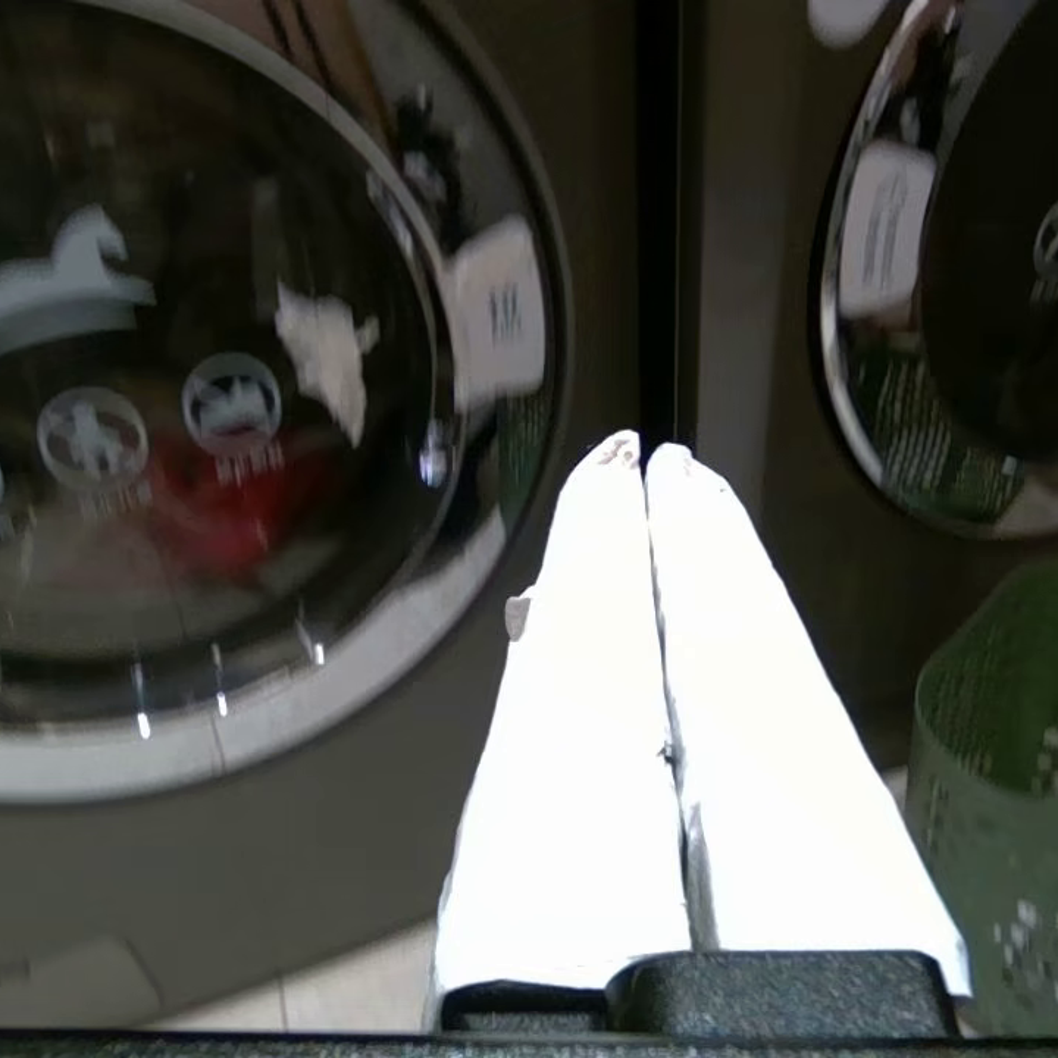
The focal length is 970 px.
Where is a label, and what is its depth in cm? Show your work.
Location: (889, 193)
Edge pixels: (869, 315), (898, 145)
Apparent size = √((898 − 869)² + (315 − 145)²) = 172 px
True size ≈ 10.1 cm
Distance from the camera = focal length × true size ÷ apparent size = 970 × 10.1 ÷ 172 = 57.0 cm
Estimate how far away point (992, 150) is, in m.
0.576
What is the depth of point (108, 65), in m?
0.416
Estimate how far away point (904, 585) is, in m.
0.800
